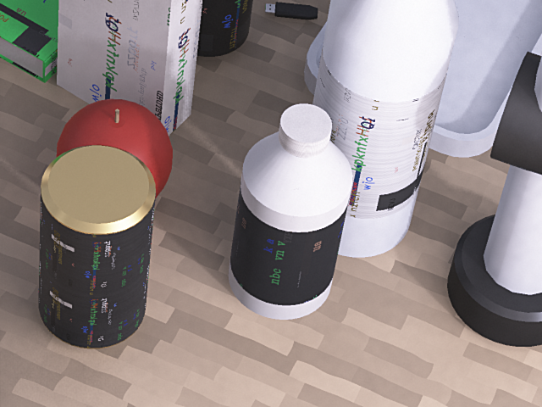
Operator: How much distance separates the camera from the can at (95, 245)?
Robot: 116.3 cm
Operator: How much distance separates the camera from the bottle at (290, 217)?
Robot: 119.7 cm
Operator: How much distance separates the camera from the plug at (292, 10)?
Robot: 143.8 cm
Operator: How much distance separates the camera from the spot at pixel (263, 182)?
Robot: 119.8 cm
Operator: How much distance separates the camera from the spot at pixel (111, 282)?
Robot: 119.4 cm
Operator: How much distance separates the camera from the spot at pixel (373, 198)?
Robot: 126.7 cm
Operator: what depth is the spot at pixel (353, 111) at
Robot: 121.0 cm
